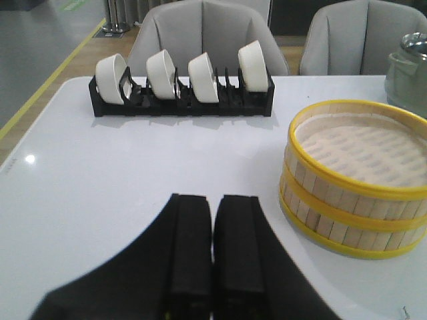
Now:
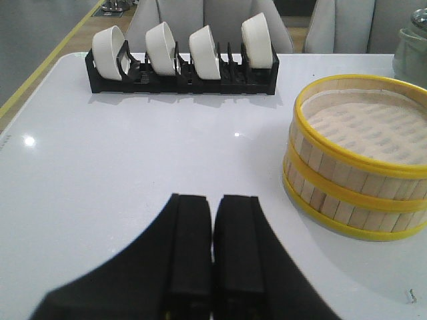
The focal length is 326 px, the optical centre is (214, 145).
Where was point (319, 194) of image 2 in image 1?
[314, 214]
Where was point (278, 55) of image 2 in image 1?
[273, 77]
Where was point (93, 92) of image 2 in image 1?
[96, 116]
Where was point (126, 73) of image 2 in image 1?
[128, 97]
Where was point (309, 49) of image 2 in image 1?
[304, 71]
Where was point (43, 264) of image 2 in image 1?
[49, 286]
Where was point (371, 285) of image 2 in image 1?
[366, 303]
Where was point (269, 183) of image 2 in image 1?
[266, 204]
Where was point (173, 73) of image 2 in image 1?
[173, 97]
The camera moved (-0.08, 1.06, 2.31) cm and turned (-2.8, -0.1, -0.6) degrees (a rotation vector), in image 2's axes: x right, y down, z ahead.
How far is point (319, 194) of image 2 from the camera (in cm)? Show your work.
In image 1: (314, 214)
Lens distortion: small
Without the rotation = (314, 214) rotated by (2.8, 0.1, 0.6) degrees = (313, 199)
Shift in x = 313 - 319 = -6 px, too small to triangulate
Depth ~ 43.0 cm
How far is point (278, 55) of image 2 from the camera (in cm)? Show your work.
In image 1: (273, 77)
Lens distortion: small
Without the rotation = (273, 77) rotated by (2.8, 0.1, 0.6) degrees = (275, 61)
Shift in y = 61 - 55 = 6 px, too small to triangulate
Depth ~ 90.6 cm
